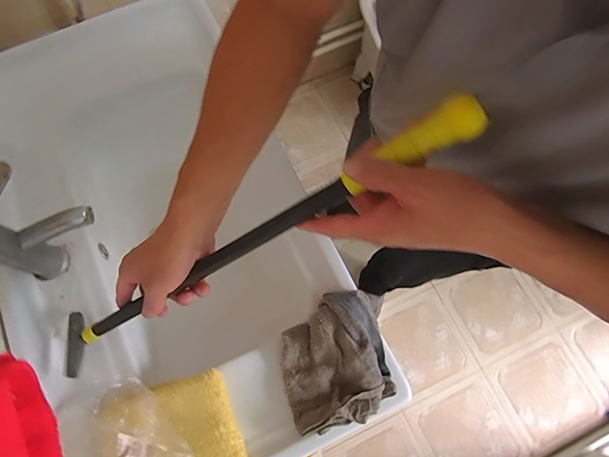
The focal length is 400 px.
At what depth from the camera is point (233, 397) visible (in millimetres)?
547

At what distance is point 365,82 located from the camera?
164.2cm

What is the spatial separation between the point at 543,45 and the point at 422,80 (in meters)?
0.099

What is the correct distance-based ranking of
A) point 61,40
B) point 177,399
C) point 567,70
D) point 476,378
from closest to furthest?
point 567,70 < point 177,399 < point 61,40 < point 476,378

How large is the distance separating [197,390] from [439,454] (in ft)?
3.462

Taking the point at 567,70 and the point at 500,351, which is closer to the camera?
the point at 567,70

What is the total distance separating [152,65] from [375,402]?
65.3 centimetres

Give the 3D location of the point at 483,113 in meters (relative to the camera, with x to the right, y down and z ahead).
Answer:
(0.127, -0.082, 0.300)

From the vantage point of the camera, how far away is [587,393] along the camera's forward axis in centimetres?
138.5

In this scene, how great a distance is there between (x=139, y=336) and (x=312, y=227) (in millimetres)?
374

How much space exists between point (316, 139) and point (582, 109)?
1433 mm

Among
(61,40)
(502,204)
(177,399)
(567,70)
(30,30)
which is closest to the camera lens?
(567,70)

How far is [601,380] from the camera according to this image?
4.584 ft

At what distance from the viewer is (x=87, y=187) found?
66.1cm

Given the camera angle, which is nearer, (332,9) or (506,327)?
(332,9)

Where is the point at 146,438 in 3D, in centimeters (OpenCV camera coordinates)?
(-18.6, 24.7, 46.1)

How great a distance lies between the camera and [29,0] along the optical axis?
2.920 feet

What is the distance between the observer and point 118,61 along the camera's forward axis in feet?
2.244

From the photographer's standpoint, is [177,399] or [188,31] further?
[188,31]

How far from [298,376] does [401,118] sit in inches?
13.96

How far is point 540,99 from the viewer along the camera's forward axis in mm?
278

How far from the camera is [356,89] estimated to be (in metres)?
1.680

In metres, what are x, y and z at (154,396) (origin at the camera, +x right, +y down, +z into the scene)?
(-0.193, 0.216, 0.506)
